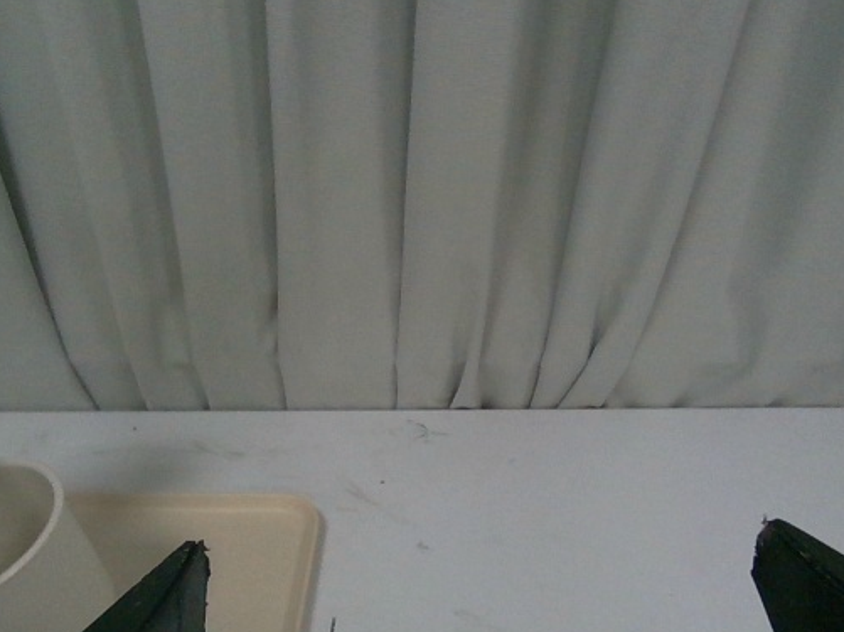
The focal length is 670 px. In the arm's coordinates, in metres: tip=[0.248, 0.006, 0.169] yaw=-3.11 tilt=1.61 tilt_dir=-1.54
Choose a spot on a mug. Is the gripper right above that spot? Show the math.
Mug: pixel (19, 578)
Where the gripper would land: below the picture
Error right in the picture ~ -0.172 m
Error up in the picture ~ 0.136 m
Picture right, in the arm's axes = (cos(yaw), sin(yaw)) = (cos(-3.11), sin(-3.11)) = (-1.000, -0.032)
Picture up, in the arm's axes = (-sin(yaw), cos(yaw)) = (0.032, -1.000)
Move = error right * picture right + error up * picture up = -0.172 * (-1.000, -0.032) + 0.136 * (0.032, -1.000) = (0.176, -0.130) m
New position = tip + move = (0.248, 0.006) + (0.176, -0.130) = (0.424, -0.124) m
Distance to move = sqrt(0.176**2 + (-0.130)**2) = 0.219 m
Lined up (within 0.02 m)? 0.219 >= 0.02, so no
